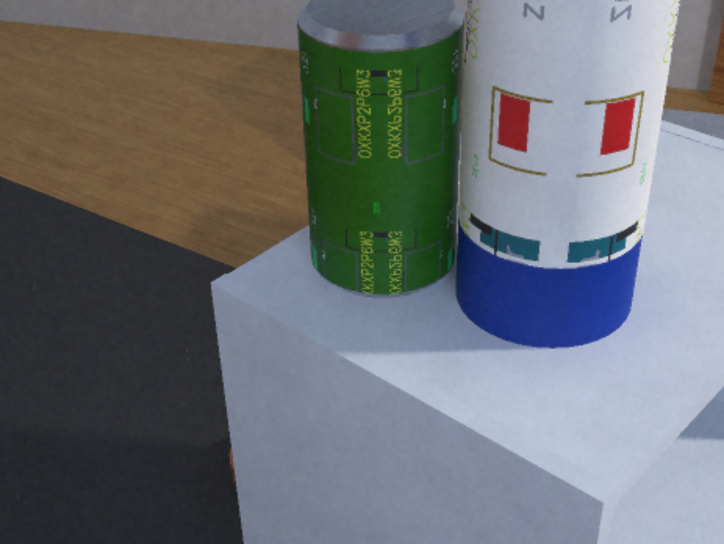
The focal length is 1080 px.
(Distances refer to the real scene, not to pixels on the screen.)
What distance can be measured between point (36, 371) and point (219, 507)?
242 millimetres

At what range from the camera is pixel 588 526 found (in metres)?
0.384

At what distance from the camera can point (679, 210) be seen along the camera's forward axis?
526 millimetres

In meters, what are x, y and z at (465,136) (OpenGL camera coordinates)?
(0.040, 0.053, -0.420)

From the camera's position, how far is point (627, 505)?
22.97 inches

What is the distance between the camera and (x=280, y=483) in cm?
52.5

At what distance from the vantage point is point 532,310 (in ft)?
1.419

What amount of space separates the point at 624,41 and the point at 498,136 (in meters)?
0.057

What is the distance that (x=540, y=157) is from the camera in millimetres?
393

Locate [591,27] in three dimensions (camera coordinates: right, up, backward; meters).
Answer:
(0.077, 0.082, -0.362)

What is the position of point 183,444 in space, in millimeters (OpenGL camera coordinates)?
(-144, -140, -869)

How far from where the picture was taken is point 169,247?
1.103 metres

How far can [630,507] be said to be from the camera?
58.2cm

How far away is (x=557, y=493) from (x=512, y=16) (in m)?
0.169

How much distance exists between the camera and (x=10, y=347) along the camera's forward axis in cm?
97.5
